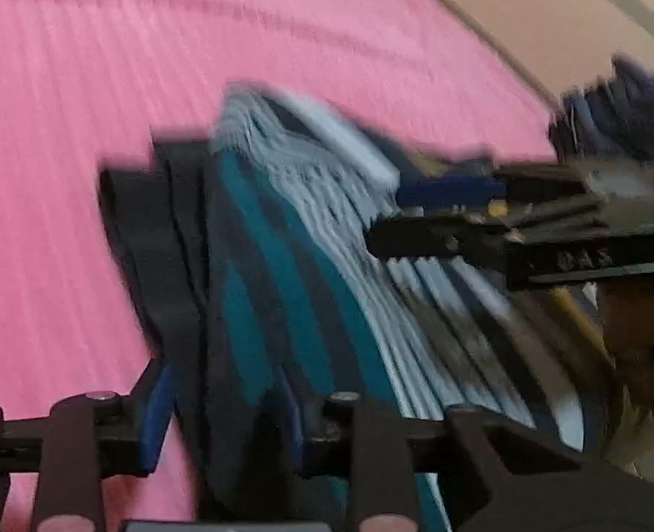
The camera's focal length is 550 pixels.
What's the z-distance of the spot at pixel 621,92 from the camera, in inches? Approximately 32.3 inches.
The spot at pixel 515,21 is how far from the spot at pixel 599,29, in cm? Approximately 21.8 centimeters.
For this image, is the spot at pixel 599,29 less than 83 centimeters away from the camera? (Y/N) N.
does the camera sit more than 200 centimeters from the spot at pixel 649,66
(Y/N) N.
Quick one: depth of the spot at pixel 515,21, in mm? Approximately 1232 millimeters.
